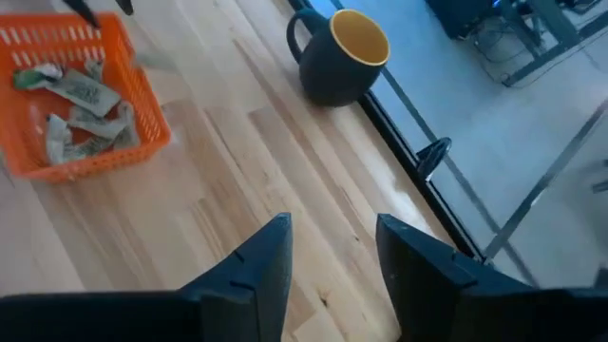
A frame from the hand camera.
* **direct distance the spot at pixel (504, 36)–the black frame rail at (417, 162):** 3.10 m
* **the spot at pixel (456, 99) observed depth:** 2.31 m
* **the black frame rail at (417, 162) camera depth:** 0.46 m
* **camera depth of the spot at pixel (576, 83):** 3.41 m
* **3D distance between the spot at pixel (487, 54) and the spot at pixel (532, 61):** 0.39 m
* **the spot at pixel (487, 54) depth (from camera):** 2.76 m
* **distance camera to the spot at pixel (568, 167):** 2.63 m
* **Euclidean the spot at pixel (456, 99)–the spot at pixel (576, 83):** 2.23 m
